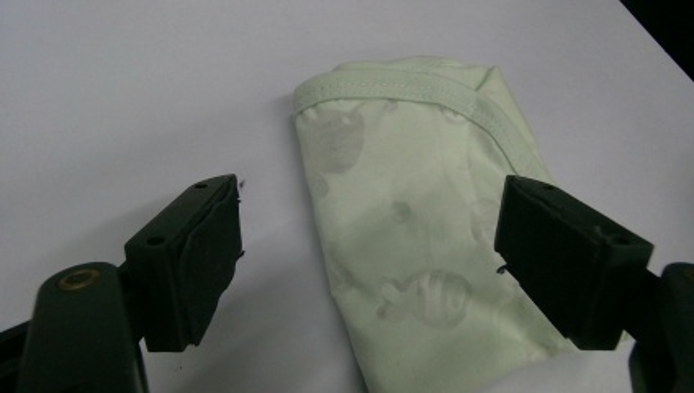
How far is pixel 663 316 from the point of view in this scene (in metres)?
0.06

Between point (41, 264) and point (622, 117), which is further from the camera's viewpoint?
point (622, 117)

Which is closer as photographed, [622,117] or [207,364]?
[207,364]

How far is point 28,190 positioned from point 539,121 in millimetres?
227

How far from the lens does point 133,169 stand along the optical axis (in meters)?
0.12

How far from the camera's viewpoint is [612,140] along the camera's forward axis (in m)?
0.22

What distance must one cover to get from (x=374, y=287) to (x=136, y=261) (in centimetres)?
7.3

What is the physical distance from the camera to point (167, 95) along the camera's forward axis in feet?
0.42

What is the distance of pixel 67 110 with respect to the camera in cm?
11.5

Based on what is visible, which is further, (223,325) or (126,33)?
(126,33)

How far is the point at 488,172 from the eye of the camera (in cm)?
14.3

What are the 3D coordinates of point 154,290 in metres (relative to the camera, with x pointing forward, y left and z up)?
(0.066, 0.036, -0.018)

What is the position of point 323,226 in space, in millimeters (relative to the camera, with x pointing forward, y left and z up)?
(122, 8, -10)

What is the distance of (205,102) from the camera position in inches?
5.25

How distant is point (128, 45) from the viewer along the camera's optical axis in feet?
0.43

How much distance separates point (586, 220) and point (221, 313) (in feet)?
0.33

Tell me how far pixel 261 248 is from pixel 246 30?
0.10 m

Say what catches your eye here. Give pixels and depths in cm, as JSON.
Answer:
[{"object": "folded pale green cloth", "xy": [410, 238], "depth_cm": 12.4}]
